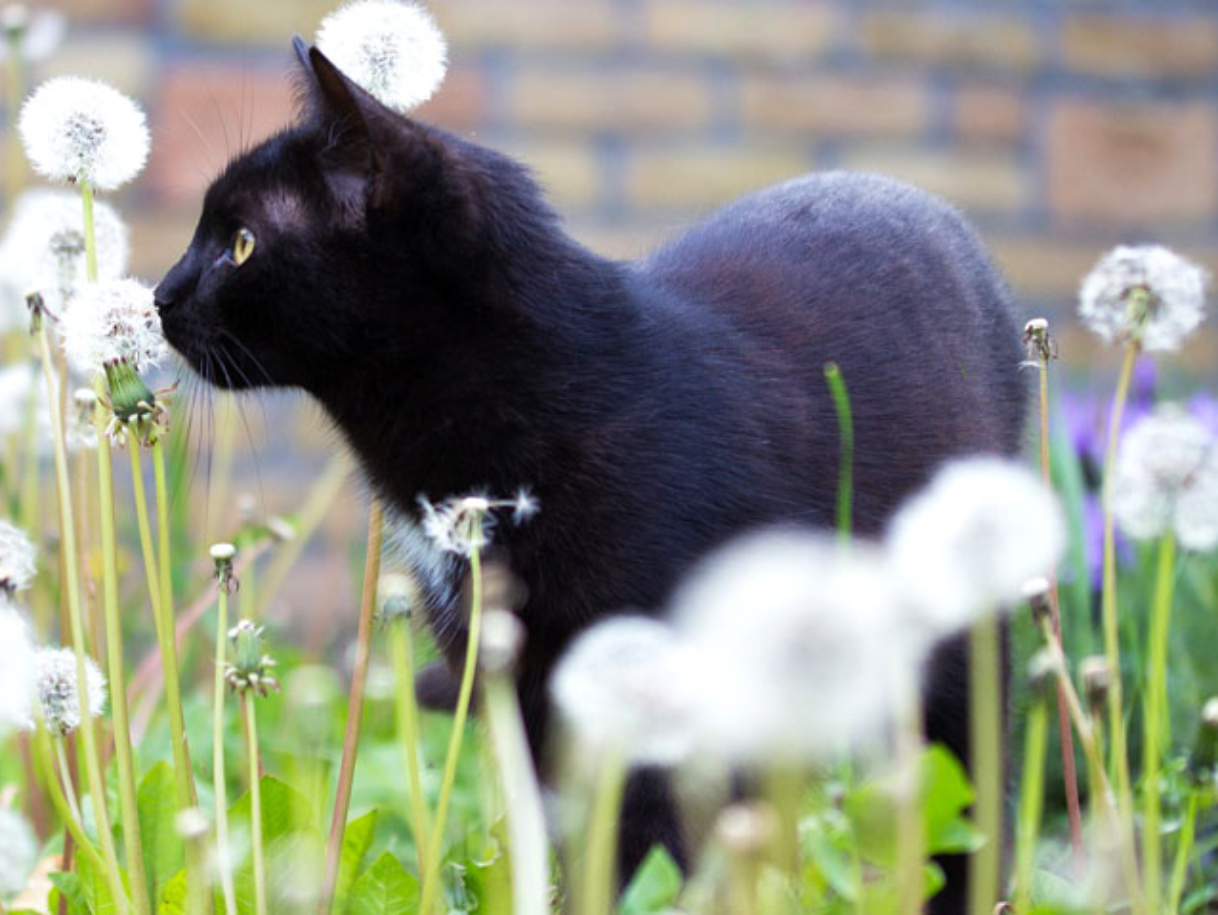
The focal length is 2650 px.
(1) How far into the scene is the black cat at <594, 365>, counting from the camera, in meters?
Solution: 1.16 meters.
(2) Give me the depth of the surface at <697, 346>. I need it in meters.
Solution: Its depth is about 1.18 meters.
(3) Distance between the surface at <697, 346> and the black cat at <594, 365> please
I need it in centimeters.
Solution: About 5 centimeters apart.
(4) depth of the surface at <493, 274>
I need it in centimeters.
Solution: Looks like 116 centimeters.
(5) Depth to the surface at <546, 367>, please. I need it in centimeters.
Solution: 116 centimeters, roughly.
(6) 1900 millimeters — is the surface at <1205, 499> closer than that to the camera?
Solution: yep
